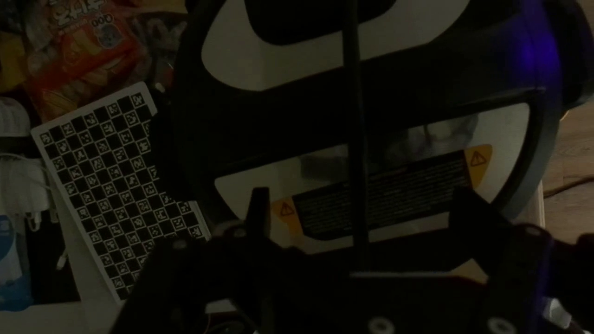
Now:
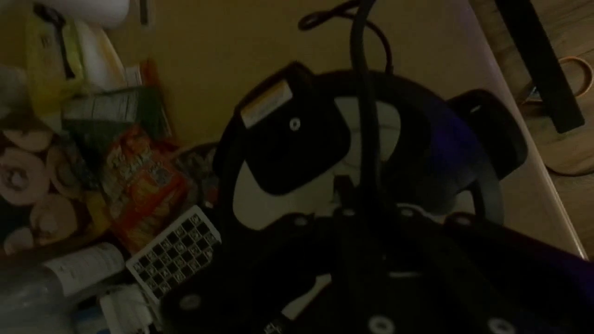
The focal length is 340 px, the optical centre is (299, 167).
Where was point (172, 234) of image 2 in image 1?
[103, 109]
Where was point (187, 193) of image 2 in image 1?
[135, 64]
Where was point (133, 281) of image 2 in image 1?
[36, 154]
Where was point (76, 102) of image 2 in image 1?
out of view
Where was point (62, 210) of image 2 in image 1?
out of view
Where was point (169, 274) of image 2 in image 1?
[85, 158]
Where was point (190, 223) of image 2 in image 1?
[130, 102]
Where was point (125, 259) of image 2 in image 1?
[32, 124]
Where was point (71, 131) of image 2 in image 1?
out of view
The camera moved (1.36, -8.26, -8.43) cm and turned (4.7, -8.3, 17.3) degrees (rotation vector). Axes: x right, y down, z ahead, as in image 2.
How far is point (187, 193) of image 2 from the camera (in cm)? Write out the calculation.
Match in image 1: (135, 64)
Lens distortion: small
Without the rotation = (135, 64) rotated by (-4.7, 8.3, -17.3) degrees = (176, 141)
Disparity in y = 141 - 193 = -52 px
Pixels from centre = 141 - 167 = -26 px
Depth = (focal length * move down - pixels from centre * move ahead) / disparity = (340 * (-8.26) - (-26) * (-8.43)) / (-52) = (-2808.4 - 219.18) / (-52) = -3027.58 / (-52) = 58.2 cm
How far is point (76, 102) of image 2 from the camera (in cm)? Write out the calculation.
Match in image 1: out of view, so can't triangulate
Depth by eye: about 64.5 cm
